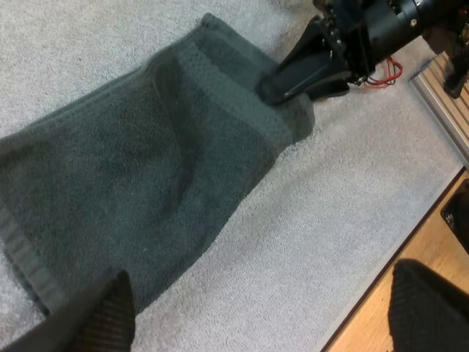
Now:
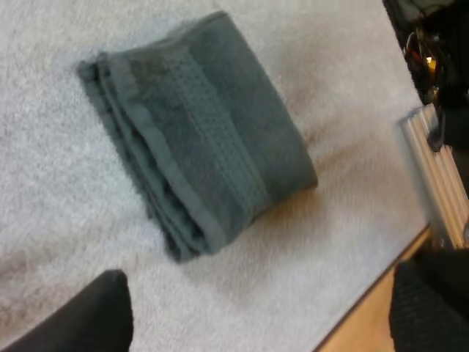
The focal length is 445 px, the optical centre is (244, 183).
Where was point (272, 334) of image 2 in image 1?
[312, 295]
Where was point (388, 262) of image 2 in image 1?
[423, 211]
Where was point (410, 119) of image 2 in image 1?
[420, 73]
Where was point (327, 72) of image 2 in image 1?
hidden
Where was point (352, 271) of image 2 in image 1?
[383, 227]
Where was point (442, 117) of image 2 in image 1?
[456, 61]
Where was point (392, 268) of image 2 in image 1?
[427, 217]
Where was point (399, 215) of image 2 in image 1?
[427, 166]
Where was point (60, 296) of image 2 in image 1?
hidden
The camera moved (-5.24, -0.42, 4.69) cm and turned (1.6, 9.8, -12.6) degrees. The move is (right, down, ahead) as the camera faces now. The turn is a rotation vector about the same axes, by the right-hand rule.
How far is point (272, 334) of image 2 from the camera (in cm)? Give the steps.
In image 1: (312, 295)
Lens distortion: small
Without the rotation = (312, 295) rotated by (-1.6, -9.8, 12.6) degrees = (209, 311)
Parallax in x = 209 − 272 = -63 px
Pixels from centre = 209 − 244 = -35 px
Depth = (focal length × move right − pixels from centre × move ahead) / parallax = (445 × (-5.24) − (-35) × 4.69) / (-63) = (-2331.8 − (-164.15)) / (-63) = -2167.65 / (-63) = 34.4 cm
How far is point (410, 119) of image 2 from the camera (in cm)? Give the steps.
In image 1: (420, 73)
Lens distortion: small
Without the rotation = (420, 73) rotated by (-1.6, -9.8, 12.6) degrees = (354, 122)
Parallax in x = 354 − 410 = -56 px
Pixels from centre = 354 − 244 = 110 px
Depth = (focal length × move right − pixels from centre × move ahead) / parallax = (445 × (-5.24) − 110 × 4.69) / (-56) = (-2331.8 − 515.9) / (-56) = -2847.7 / (-56) = 50.9 cm
